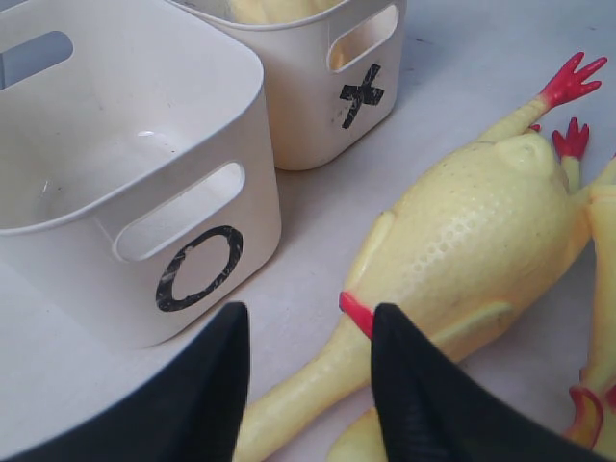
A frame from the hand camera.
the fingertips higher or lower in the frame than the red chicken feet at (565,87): lower
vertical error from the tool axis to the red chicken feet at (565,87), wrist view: up 4 centimeters
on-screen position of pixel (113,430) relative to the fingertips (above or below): below
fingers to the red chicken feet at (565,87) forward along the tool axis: 21 centimeters
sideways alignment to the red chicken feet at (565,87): right 16 centimeters
